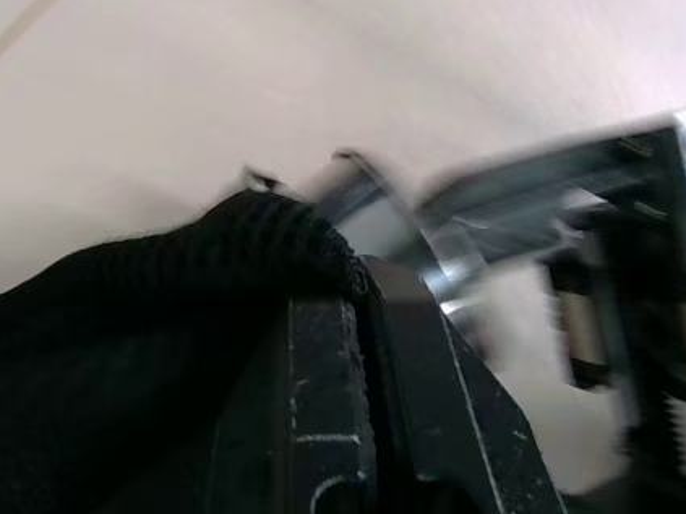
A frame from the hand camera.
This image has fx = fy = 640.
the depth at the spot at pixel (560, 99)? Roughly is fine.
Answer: Around 36 centimetres
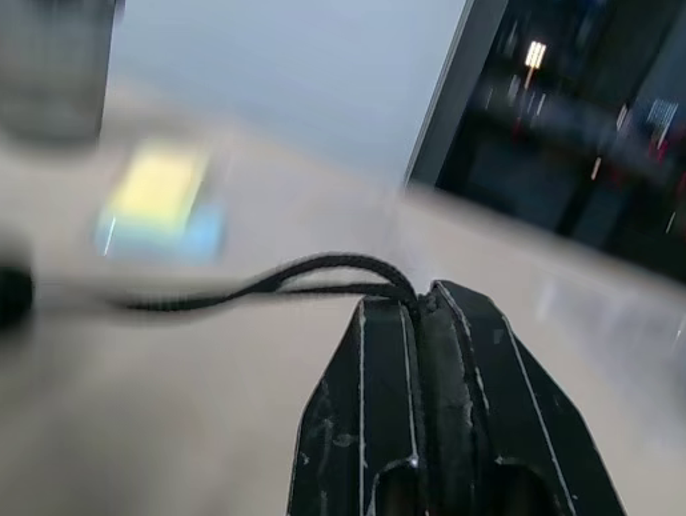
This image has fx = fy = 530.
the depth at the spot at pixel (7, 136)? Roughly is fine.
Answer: Around 41 centimetres
